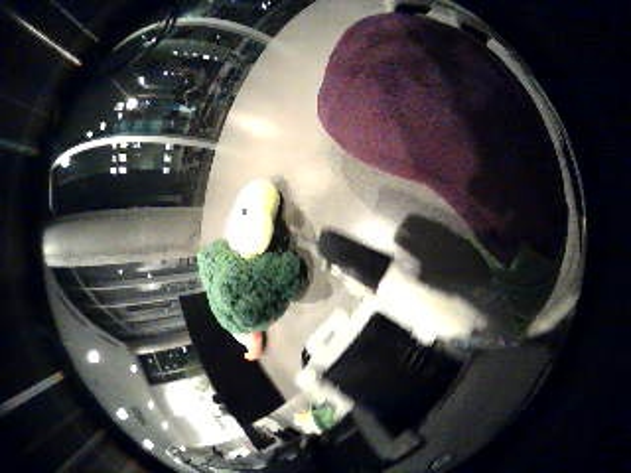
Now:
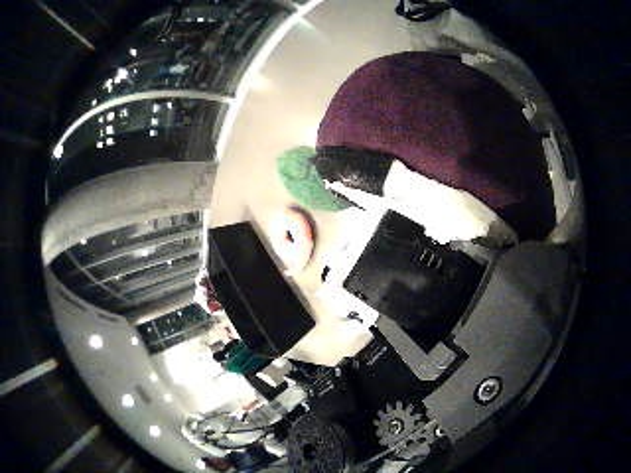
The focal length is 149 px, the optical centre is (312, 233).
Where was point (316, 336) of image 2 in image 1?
[289, 411]
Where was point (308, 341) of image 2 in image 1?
[285, 412]
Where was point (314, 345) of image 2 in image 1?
[290, 417]
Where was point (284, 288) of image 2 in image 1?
[251, 366]
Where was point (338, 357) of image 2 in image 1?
[313, 427]
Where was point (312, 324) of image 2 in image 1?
[281, 403]
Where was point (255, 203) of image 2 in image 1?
hidden
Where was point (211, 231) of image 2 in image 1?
[181, 300]
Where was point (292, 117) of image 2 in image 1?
[238, 187]
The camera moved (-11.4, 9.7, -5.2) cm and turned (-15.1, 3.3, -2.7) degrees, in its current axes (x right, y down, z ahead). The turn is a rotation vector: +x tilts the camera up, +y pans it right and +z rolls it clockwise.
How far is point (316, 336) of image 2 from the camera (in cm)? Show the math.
Match in image 1: (289, 411)
Lens distortion: too large to triangulate
Depth ~ 40.0 cm
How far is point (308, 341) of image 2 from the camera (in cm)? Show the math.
Match in image 1: (285, 412)
Lens distortion: too large to triangulate
Depth ~ 43.9 cm
